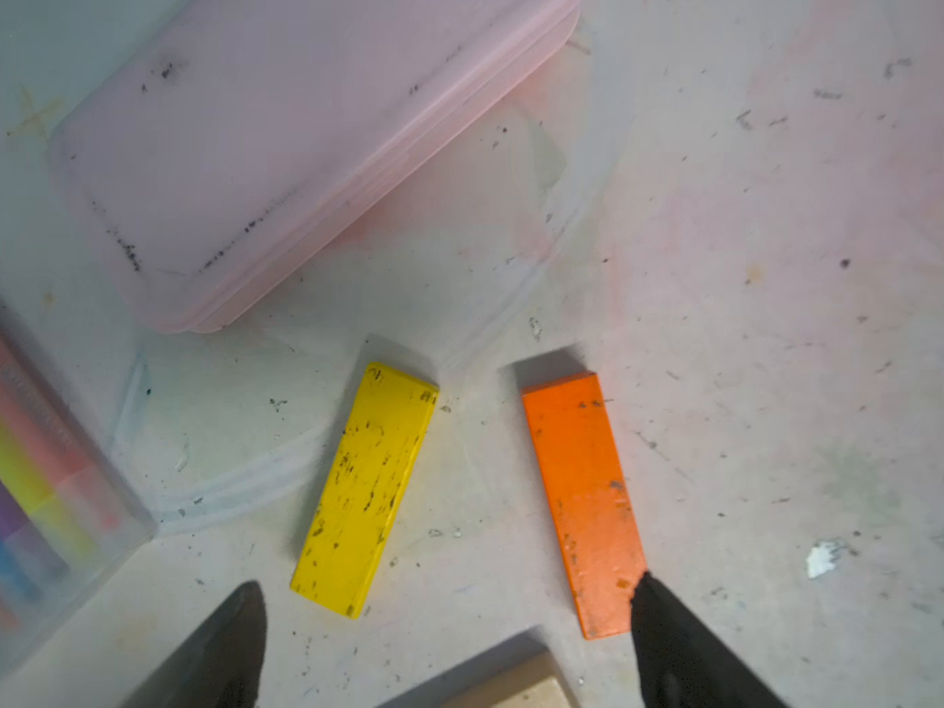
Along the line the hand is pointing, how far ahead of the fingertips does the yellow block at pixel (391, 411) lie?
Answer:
Moving straight along its axis, the tool tip reaches the level of the yellow block at pixel (391, 411) after 8.0 centimeters.
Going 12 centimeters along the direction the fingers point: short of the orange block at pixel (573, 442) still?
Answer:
no
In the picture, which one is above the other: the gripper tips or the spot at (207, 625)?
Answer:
In the picture, the gripper tips are above the spot at (207, 625).
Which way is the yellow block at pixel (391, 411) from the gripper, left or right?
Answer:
Relative to the end effector, the yellow block at pixel (391, 411) falls on the left.
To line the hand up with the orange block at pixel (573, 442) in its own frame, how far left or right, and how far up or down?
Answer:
In the gripper's frame, pointing the fingers straight at the orange block at pixel (573, 442) calls for a shift of 4.6 centimeters to the right and 2.3 centimeters down.
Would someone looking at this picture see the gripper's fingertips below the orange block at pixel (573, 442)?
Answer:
Yes.
